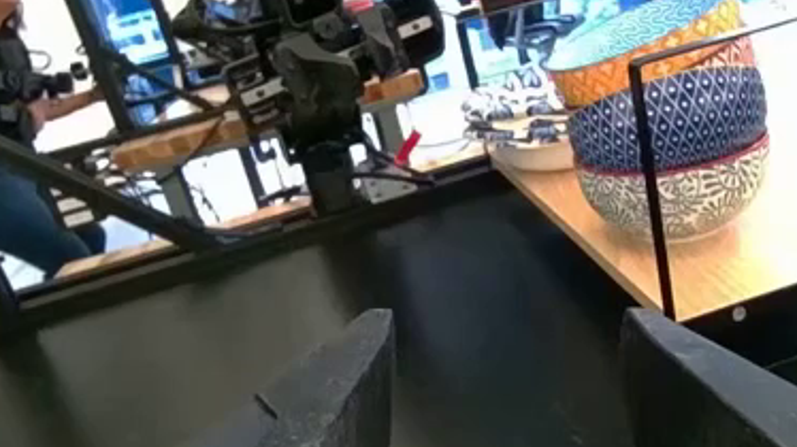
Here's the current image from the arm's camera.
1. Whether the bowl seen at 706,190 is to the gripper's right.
yes
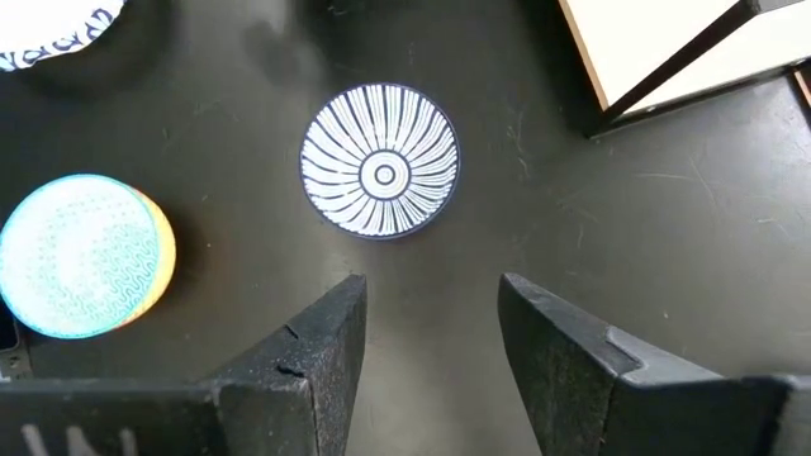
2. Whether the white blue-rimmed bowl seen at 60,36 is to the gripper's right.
no
